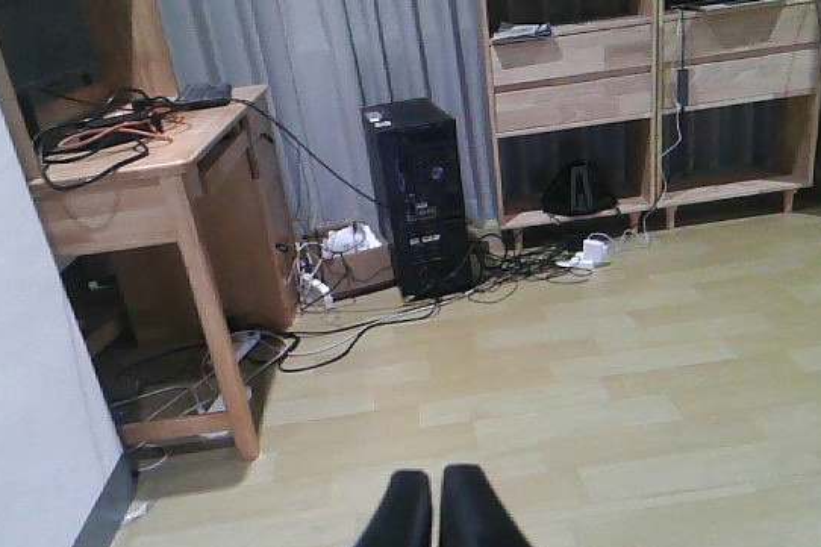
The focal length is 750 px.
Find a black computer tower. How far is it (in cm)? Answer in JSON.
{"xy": [420, 196], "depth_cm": 243.0}
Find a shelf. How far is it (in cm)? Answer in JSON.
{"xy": [633, 99], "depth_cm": 263.9}
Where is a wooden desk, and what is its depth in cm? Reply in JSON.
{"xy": [135, 167], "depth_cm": 154.3}
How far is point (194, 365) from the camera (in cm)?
233.2
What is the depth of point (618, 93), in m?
2.630
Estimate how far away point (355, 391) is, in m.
2.068
